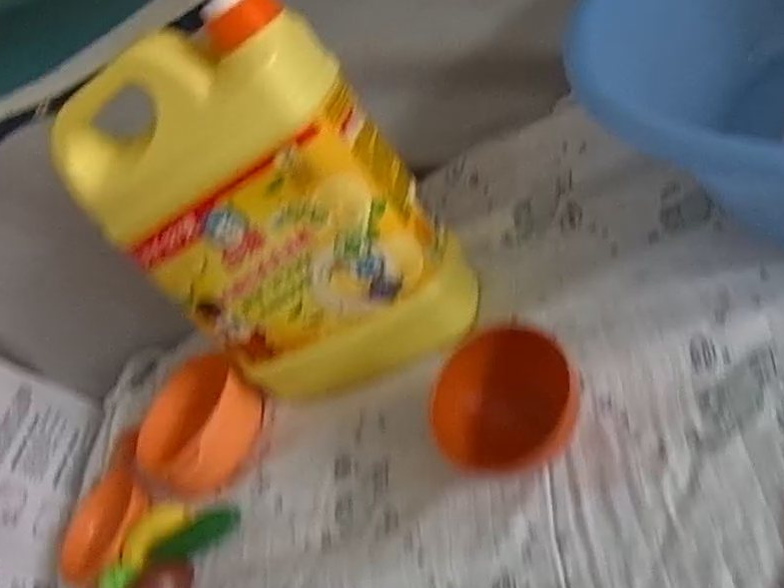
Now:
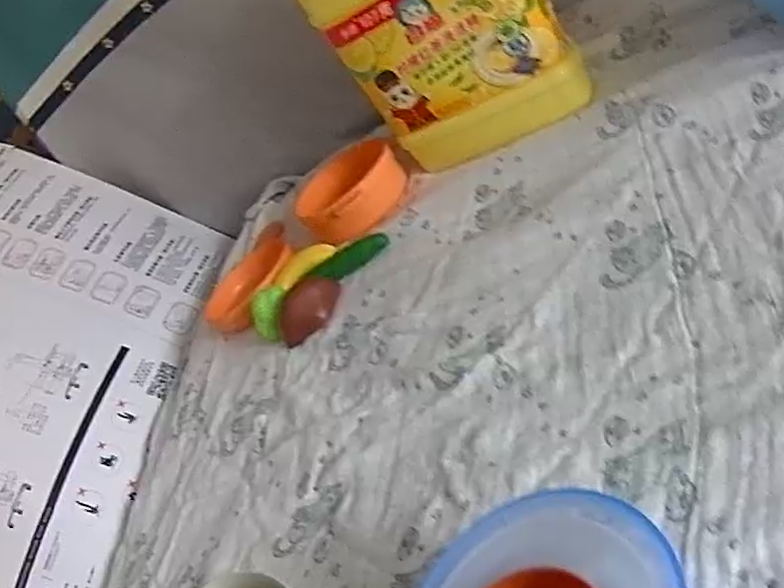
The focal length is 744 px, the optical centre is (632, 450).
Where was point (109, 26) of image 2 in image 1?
out of view
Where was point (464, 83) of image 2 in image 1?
[306, 313]
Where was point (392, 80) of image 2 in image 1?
[216, 312]
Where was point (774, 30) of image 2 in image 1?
[722, 222]
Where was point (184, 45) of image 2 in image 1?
[15, 201]
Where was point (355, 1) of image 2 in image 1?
[151, 216]
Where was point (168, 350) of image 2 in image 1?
[39, 570]
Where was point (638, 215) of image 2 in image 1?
[534, 570]
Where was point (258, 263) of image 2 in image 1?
[111, 494]
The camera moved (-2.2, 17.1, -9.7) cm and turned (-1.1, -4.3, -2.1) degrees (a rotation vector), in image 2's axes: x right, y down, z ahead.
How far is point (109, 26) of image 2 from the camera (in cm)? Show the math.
Same point in image 1: out of view, so can't triangulate
Estimated depth: about 52.7 cm
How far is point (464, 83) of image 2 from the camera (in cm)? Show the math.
Same point in image 1: (306, 313)
Lens distortion: too large to triangulate
Estimated depth: about 46.0 cm
